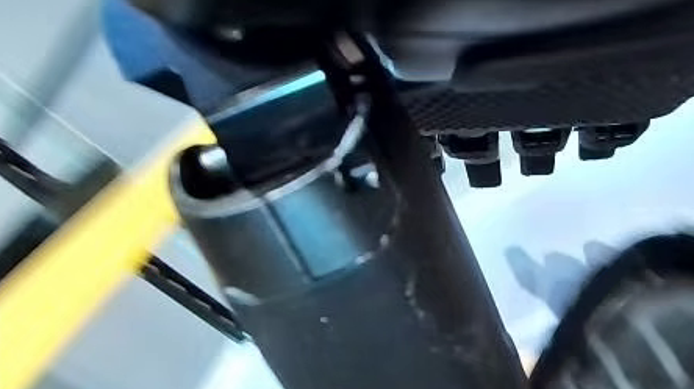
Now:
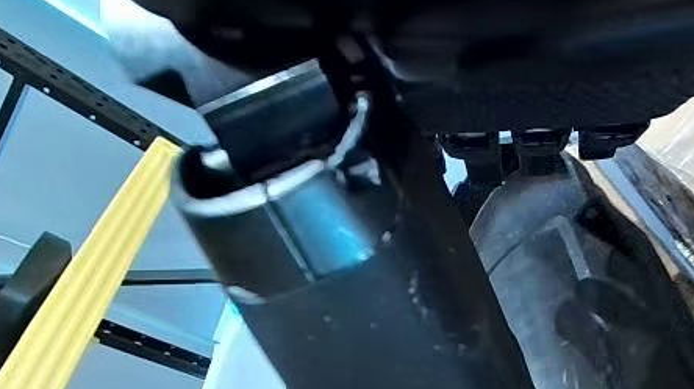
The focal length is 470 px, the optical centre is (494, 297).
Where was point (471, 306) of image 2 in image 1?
on the gripper
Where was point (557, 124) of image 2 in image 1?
on the gripper
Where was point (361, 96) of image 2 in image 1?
on the gripper
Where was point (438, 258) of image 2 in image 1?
on the gripper
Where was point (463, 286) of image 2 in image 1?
on the gripper
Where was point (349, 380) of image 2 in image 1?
on the gripper
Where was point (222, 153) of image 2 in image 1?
on the gripper
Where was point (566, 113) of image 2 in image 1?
on the gripper
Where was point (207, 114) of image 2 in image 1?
on the gripper
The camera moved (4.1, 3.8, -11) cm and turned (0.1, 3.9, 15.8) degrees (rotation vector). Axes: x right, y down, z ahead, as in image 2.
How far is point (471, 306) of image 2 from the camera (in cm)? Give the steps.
In image 1: it moves with the camera, so can't triangulate
Depth ≈ 6.8 cm
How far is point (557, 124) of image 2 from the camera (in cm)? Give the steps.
In image 1: it moves with the camera, so can't triangulate
Depth ≈ 7.2 cm
